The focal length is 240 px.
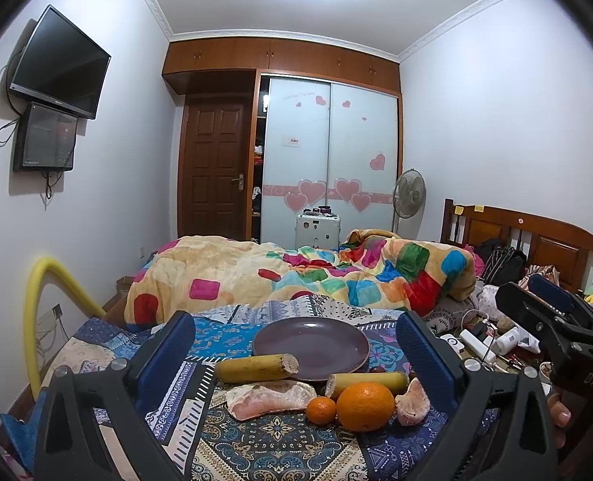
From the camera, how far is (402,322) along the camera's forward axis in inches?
4.04

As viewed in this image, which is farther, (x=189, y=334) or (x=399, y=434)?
(x=399, y=434)

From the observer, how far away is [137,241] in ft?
6.006

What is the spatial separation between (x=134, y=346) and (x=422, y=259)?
3.208 feet

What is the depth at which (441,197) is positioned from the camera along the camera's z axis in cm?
172.7

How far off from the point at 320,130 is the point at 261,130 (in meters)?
0.567

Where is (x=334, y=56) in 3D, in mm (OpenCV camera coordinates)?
(399, -1913, 1972)

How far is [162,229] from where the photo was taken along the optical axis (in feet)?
7.943

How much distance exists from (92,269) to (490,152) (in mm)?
2689

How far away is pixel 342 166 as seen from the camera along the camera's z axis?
7.378ft

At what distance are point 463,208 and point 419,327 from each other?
179.5 cm

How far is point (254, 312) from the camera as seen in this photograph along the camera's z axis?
0.624 meters

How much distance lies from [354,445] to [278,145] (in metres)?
2.274

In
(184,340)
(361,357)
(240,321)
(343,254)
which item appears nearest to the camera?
(184,340)

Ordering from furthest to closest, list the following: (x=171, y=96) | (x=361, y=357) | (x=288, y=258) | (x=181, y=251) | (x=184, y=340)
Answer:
1. (x=171, y=96)
2. (x=288, y=258)
3. (x=181, y=251)
4. (x=361, y=357)
5. (x=184, y=340)

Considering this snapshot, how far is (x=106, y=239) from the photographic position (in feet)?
4.297

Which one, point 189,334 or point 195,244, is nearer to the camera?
point 189,334

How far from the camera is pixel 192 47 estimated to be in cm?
173.6

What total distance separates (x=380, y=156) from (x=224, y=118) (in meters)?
1.826

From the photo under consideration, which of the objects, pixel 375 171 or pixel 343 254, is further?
pixel 375 171

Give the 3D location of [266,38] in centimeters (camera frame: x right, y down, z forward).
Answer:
(-30.5, -208.1, 183.6)

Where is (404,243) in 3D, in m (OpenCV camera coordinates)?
(0.448, 0.010, 0.936)

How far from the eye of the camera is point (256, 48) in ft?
6.079
